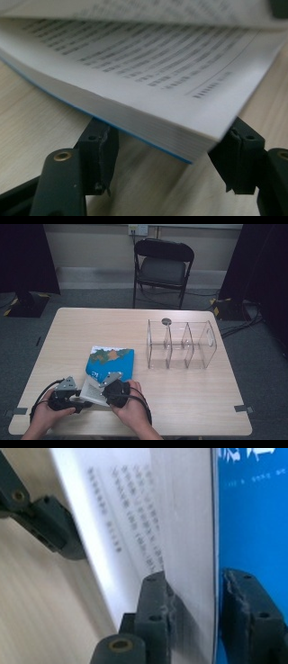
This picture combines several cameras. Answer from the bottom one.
Could you estimate how far the spot at pixel (x=181, y=484) is from the camera?
Answer: 84mm.
How far are the spot at pixel (x=106, y=579) and the spot at pixel (x=181, y=484) from each other?
Answer: 76mm.
So which is further, the spot at pixel (x=68, y=604) or the spot at pixel (x=106, y=579)?
Answer: The spot at pixel (x=68, y=604).
i need the depth for the spot at pixel (x=98, y=564)
Answer: 148mm.
How far off is the spot at pixel (x=137, y=543) from whoever took this picture?
Answer: 162mm.
In this picture, how far from the camera is the spot at pixel (x=70, y=639)?
Answer: 167mm.
how far between the spot at pixel (x=148, y=560) and the spot at pixel (x=70, y=639)
Answer: 60mm.
